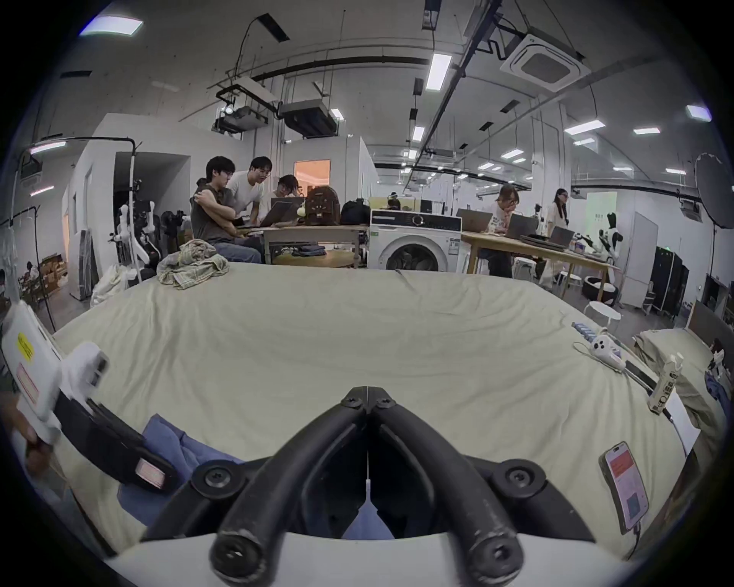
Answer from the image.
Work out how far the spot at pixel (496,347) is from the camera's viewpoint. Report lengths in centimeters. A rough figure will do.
About 40 cm from the camera.
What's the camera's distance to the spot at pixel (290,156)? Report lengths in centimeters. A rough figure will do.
About 523 cm.
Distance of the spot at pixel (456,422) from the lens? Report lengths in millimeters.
The camera is 244 mm from the spot at pixel (456,422).
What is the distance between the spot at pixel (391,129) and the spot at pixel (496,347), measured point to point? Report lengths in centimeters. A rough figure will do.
The distance is about 849 cm.
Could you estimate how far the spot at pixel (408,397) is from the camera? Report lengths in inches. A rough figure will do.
11 in from the camera.
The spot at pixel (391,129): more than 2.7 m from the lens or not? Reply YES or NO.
YES
